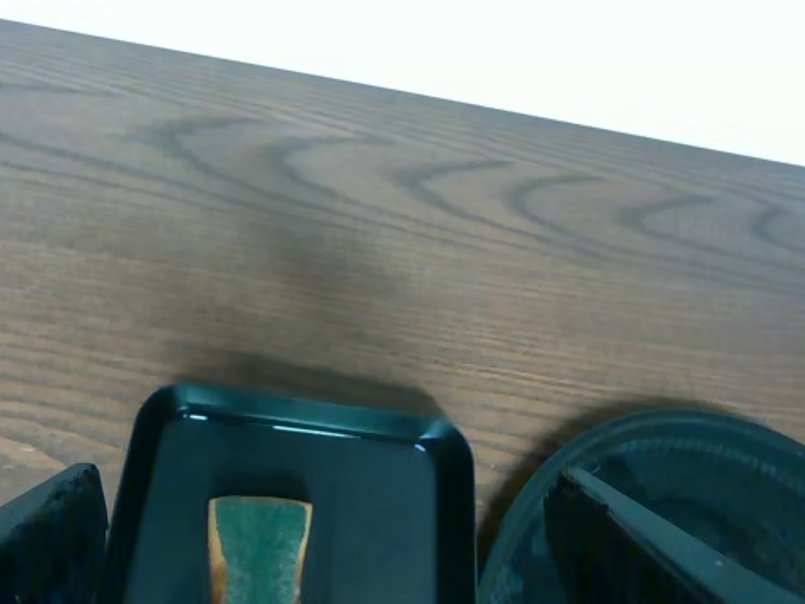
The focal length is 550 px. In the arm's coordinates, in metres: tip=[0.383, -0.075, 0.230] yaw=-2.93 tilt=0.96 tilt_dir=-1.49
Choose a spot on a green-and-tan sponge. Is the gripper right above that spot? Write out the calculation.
Green-and-tan sponge: pixel (260, 542)
Where the gripper would land: (246, 559)
Offset right in the image ≈ 0.007 m
Offset up in the image ≈ 0.008 m
Image right, in the arm's axes = (cos(yaw), sin(yaw)) = (cos(-2.93), sin(-2.93)) = (-0.978, -0.210)
Image up, in the arm's axes = (-sin(yaw), cos(yaw)) = (0.210, -0.978)
Move = offset right × image right + offset up × image up = 0.007 × (-0.978, -0.210) + 0.008 × (0.210, -0.978) = (-0.005, -0.009) m
New position = tip + move = (0.383, -0.075) + (-0.005, -0.009) = (0.378, -0.084) m
Distance to move = √((-0.005)² + (-0.009)²) = 0.010 m
Lined up (within 0.02 m)? 0.010 < 0.02, so yes
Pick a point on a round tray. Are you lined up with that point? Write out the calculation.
Round tray: pixel (727, 462)
Where the gripper would land: (246, 559)
Offset right in the image ≈ 0.324 m
Offset up in the image ≈ 0.067 m
Image right, in the arm's axes = (cos(yaw), sin(yaw)) = (cos(-2.93), sin(-2.93)) = (-0.978, -0.210)
Image up, in the arm's axes = (-sin(yaw), cos(yaw)) = (0.210, -0.978)
Move = offset right × image right + offset up × image up = 0.324 × (-0.978, -0.210) + 0.067 × (0.210, -0.978) = (-0.303, -0.134) m
New position = tip + move = (0.383, -0.075) + (-0.303, -0.134) = (0.080, -0.209) m
Distance to move = √((-0.303)² + (-0.134)²) = 0.331 m
Lined up (within 0.02 m)? 0.331 ≥ 0.02, so no
